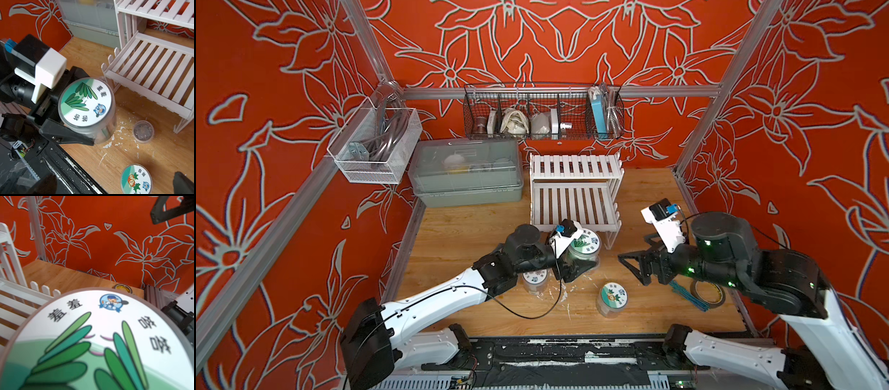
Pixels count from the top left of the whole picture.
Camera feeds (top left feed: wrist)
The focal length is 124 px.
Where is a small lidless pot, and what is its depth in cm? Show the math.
Location: (143, 131)
Endpoints: (143, 120), (143, 143)
Apparent size = 143 − 120 = 23 px
Physical size ≈ 7.0 cm
Distance = focal length × physical size / apparent size = 124 × 7.0 / 23 = 37.7 cm
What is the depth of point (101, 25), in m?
0.610
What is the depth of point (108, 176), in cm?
42.1
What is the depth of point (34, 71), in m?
0.153
